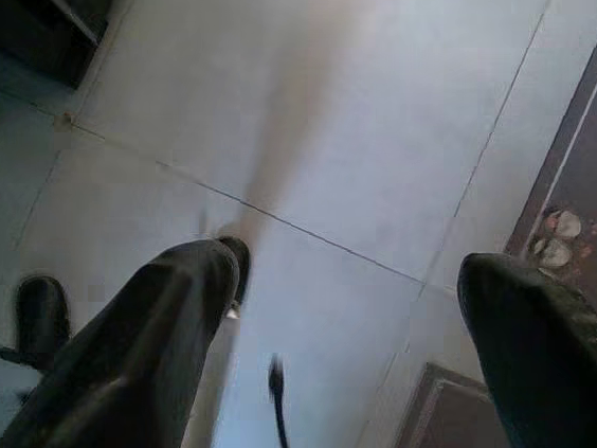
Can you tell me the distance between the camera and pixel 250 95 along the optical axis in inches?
25.30

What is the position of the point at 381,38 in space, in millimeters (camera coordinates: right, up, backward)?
(125, 278, -644)

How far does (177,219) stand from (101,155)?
0.473 ft

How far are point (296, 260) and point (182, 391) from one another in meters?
0.562

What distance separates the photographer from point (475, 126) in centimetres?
64.9

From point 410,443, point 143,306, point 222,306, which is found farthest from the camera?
point 410,443

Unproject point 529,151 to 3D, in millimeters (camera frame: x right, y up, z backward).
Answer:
(353, 110, -645)

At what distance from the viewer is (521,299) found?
74mm

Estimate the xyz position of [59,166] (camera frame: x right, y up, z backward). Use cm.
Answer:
(-34.9, 8.4, -63.4)

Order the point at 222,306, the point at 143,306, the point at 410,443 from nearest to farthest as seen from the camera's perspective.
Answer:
the point at 143,306, the point at 222,306, the point at 410,443

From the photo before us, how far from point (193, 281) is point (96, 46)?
2.217ft

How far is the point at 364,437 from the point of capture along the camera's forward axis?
648 mm

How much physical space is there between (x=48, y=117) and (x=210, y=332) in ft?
2.232

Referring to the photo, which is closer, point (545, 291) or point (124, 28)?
point (545, 291)

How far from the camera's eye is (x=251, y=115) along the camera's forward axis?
645mm

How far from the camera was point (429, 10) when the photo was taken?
2.118 feet

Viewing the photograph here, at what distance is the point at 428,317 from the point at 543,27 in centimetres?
47.9

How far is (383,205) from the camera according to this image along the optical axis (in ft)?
2.095

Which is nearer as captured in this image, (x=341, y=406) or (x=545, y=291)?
(x=545, y=291)

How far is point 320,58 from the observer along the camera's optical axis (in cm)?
64.1

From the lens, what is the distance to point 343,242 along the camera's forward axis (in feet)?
2.111

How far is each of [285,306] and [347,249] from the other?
0.126m

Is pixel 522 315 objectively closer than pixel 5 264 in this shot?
Yes
